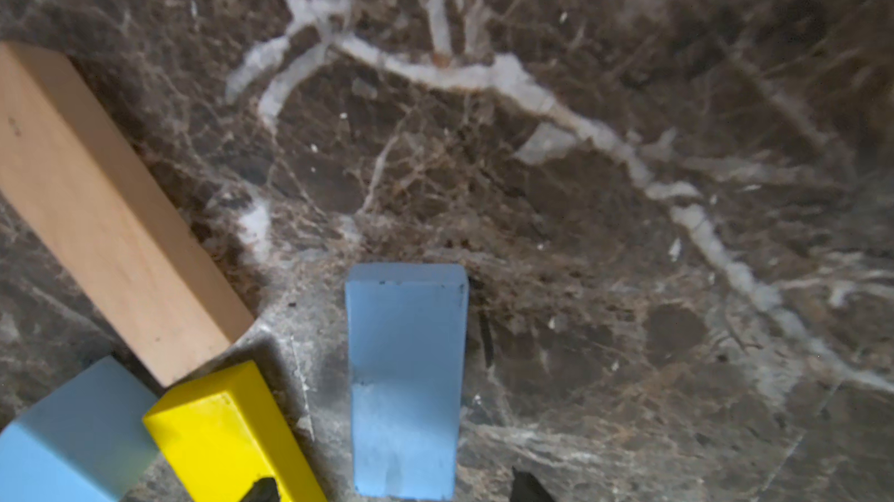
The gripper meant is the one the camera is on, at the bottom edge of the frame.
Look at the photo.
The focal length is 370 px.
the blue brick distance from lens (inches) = 4
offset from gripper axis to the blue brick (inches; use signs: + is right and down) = [0, -1]
